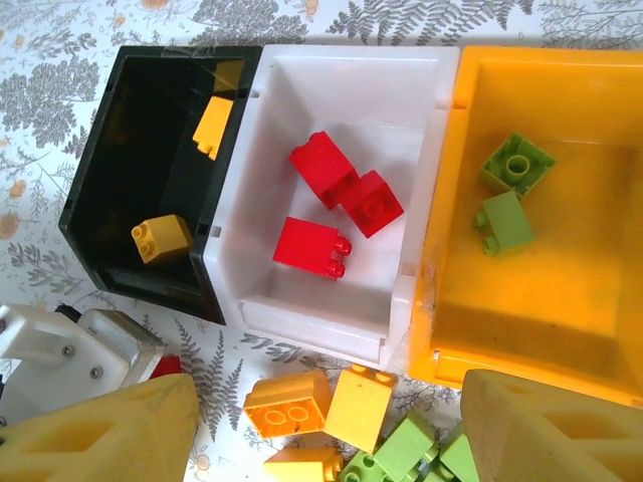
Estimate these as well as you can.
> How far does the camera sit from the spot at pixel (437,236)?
I'd say 0.189 meters.
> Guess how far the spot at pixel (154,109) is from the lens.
About 0.313 meters from the camera.
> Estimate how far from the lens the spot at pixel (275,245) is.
Maybe 0.289 meters.
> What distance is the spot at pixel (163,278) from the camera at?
Estimated at 0.274 meters.
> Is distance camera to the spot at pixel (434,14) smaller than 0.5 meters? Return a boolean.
true
